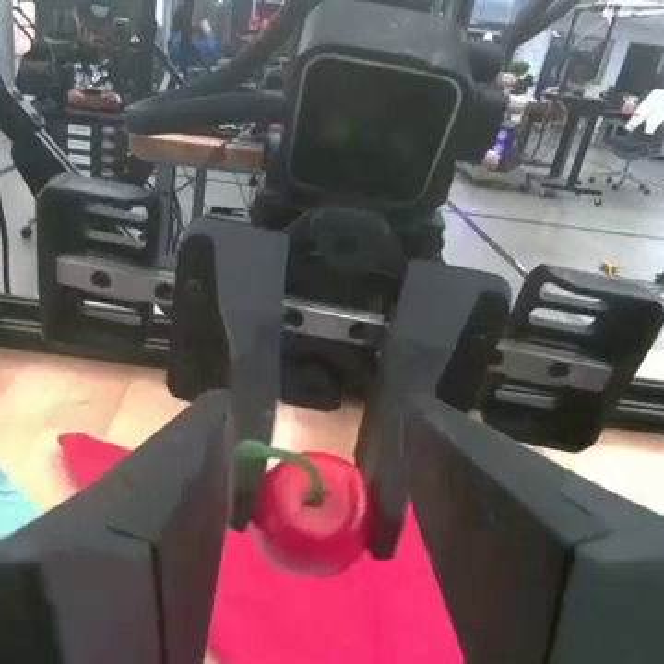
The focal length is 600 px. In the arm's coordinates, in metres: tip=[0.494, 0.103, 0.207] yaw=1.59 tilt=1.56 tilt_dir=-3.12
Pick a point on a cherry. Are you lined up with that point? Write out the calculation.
Cherry: pixel (310, 511)
Where the gripper would land if lowered vertically: (284, 547)
Error right in the image ≈ 0.005 m
Error up in the image ≈ 0.007 m
Image right, in the arm's axes = (cos(yaw), sin(yaw)) = (cos(1.59), sin(1.59)) = (-0.019, 1.000)
Image up, in the arm's axes = (-sin(yaw), cos(yaw)) = (-1.000, -0.019)
Move = error right × image right + error up × image up = 0.005 × (-0.019, 1.000) + 0.007 × (-1.000, -0.019) = (-0.007, 0.005) m
Goal = tip + move = (0.494, 0.103) + (-0.007, 0.005) = (0.487, 0.108) m
Length of the move = √((-0.007)² + 0.005²) = 0.009 m
Lined up (within 0.02 m)? 0.009 < 0.02, so yes
